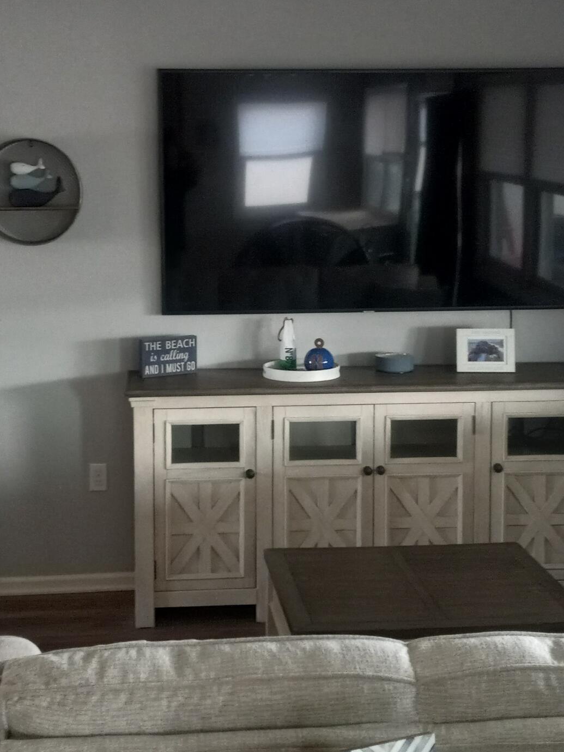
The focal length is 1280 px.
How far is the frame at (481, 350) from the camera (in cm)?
513.0
